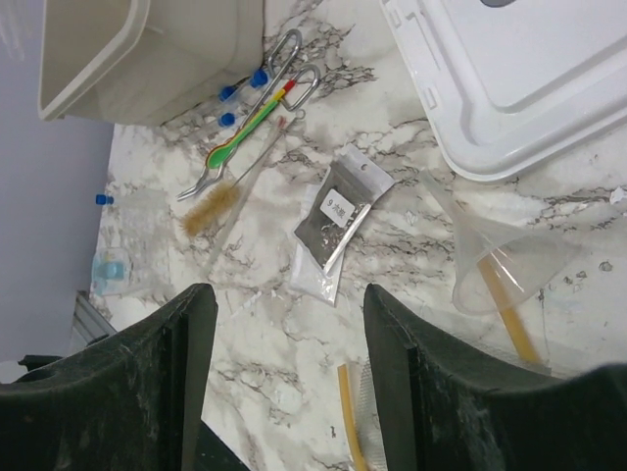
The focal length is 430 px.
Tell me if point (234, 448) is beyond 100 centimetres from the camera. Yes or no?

no

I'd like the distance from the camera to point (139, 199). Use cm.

61.5 centimetres.

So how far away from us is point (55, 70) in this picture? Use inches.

Roughly 20.0 inches from the viewpoint.

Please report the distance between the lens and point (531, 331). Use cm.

It's 24.6 centimetres away.

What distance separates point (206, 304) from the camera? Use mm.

Close to 131 millimetres.

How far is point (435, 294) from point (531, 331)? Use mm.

Looks like 63 millimetres.

